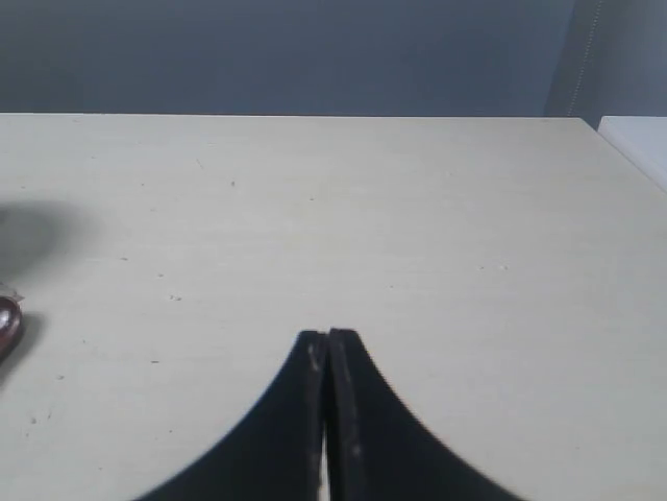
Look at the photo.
**the camera and point (x=118, y=191) more than 860 mm apart?**
no

**the camera and point (x=296, y=304) more than 200 mm apart?**
yes

**the camera and point (x=545, y=132) more than 300 mm apart?**
yes

